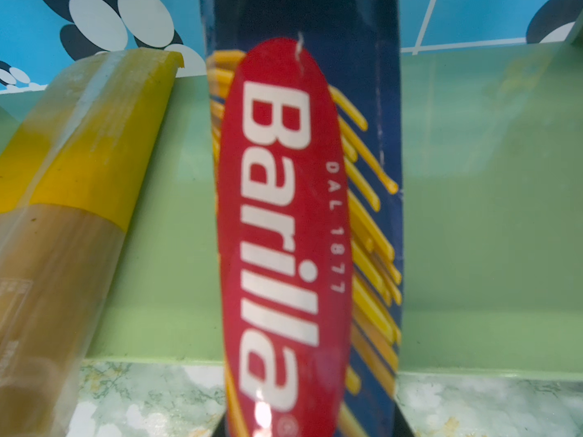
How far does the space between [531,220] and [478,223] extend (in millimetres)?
24

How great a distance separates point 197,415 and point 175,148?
0.19 meters

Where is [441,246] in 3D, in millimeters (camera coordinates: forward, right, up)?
(126, 71, -12)

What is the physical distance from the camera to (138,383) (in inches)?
9.54

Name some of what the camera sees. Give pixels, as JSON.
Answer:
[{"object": "dark blue cardboard Barilla box", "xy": [300, 229]}]

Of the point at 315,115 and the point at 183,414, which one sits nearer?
the point at 315,115

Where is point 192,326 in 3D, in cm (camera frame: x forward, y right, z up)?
(12.8, -4.4, -4.6)

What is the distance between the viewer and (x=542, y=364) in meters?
0.10

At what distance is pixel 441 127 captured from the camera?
16.1cm

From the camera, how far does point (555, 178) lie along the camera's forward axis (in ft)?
0.43

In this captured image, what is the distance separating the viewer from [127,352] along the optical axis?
0.420 feet

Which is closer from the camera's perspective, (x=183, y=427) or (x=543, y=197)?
(x=543, y=197)

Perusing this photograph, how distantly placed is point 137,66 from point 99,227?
4.74 inches

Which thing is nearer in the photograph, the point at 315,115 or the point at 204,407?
the point at 315,115

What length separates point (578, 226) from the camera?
0.390ft

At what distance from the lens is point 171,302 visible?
5.34 inches

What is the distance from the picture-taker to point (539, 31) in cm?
26.2

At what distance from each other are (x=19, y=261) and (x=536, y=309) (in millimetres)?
209
